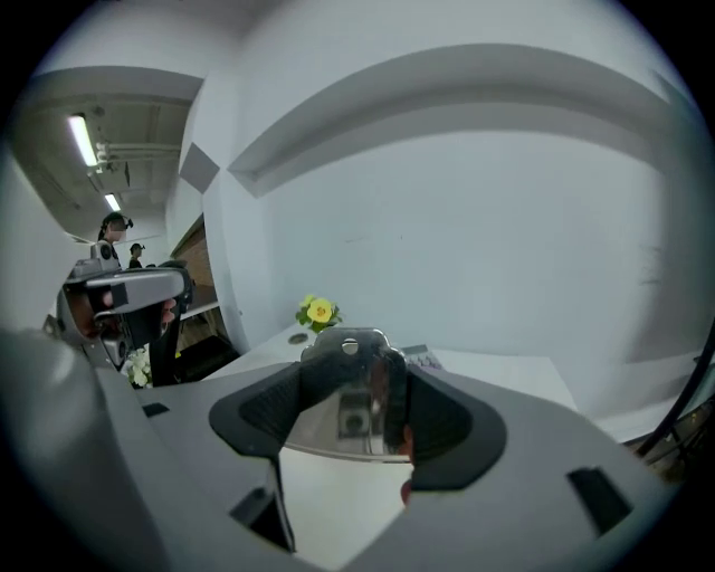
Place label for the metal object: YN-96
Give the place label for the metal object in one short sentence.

The place label for the metal object is YN-96.

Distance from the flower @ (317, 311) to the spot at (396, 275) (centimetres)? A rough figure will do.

Approx. 27 cm.

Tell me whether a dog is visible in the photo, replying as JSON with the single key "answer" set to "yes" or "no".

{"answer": "no"}

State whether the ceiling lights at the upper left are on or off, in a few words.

Switched on

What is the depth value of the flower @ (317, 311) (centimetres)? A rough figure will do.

Approx. 40 cm.

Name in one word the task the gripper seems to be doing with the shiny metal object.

Grasping

